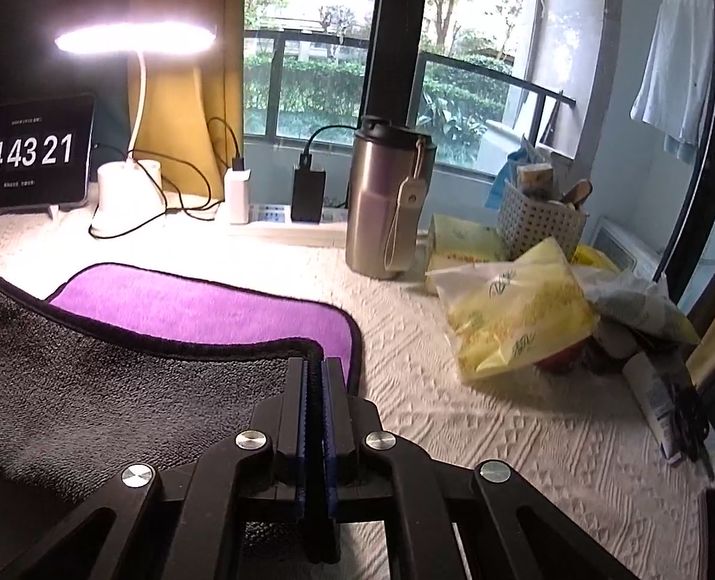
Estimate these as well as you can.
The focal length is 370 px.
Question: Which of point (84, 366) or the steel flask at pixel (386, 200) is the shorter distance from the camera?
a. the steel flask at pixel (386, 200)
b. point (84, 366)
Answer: b

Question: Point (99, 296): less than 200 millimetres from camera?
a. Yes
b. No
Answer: b

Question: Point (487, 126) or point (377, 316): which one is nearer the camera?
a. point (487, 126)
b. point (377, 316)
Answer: b

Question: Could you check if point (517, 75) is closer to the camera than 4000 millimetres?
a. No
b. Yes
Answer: b

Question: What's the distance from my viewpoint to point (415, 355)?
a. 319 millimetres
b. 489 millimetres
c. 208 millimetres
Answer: a

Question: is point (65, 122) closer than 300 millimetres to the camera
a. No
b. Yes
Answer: a

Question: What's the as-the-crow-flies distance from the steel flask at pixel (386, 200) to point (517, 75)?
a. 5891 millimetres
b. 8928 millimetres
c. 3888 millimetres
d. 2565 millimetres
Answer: d

